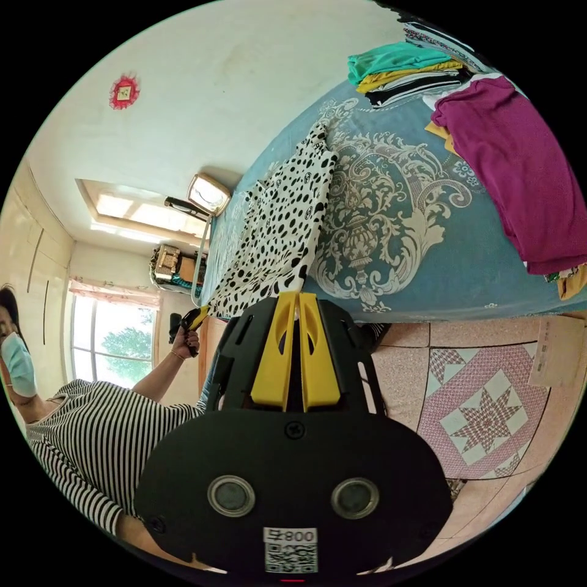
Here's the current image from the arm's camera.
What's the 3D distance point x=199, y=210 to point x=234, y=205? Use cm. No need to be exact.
Approximately 100 cm.
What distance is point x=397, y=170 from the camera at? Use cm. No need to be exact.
Around 32 cm.
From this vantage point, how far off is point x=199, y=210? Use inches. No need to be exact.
The depth is 80 in.
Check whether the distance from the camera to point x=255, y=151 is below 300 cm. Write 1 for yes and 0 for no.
1
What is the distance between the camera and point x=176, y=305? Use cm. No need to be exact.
Roughly 402 cm from the viewpoint.
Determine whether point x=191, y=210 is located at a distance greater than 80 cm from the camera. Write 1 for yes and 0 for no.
1
